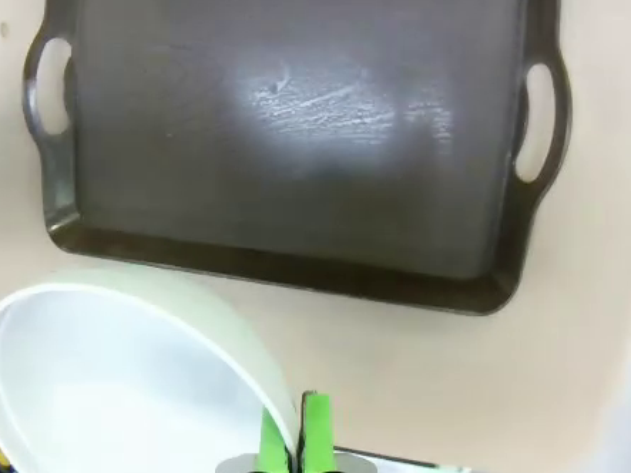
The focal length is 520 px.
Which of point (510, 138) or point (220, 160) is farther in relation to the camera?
point (220, 160)

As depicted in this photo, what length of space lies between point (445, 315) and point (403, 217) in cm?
8.7

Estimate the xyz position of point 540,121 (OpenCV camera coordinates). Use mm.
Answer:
(162, -84, 343)

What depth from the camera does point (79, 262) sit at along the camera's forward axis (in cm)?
44.1

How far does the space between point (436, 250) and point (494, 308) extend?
6.2 centimetres

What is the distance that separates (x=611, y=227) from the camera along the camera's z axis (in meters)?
0.357

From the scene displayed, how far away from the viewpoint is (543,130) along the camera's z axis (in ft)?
1.131

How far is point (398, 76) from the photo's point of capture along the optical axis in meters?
0.352

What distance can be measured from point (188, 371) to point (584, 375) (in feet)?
1.193

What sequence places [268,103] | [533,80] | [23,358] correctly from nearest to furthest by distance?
[23,358] < [533,80] < [268,103]

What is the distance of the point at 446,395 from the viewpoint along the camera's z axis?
41.6 cm

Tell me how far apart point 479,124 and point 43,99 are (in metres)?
0.366

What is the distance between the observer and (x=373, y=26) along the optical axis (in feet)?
1.131

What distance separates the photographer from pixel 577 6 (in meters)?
0.320

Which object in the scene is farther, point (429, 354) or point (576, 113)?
point (429, 354)

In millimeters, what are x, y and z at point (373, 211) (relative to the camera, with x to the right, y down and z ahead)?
(43, -19, 383)

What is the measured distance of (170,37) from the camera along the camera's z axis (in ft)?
1.215

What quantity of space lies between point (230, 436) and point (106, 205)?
0.314 meters

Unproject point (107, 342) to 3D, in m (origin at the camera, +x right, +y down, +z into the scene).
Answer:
(-0.069, 0.034, 0.159)

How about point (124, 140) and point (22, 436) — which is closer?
point (22, 436)

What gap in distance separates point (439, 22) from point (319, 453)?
0.311 metres

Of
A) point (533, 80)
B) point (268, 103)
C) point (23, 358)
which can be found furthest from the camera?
point (268, 103)

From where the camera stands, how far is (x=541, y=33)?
318 millimetres
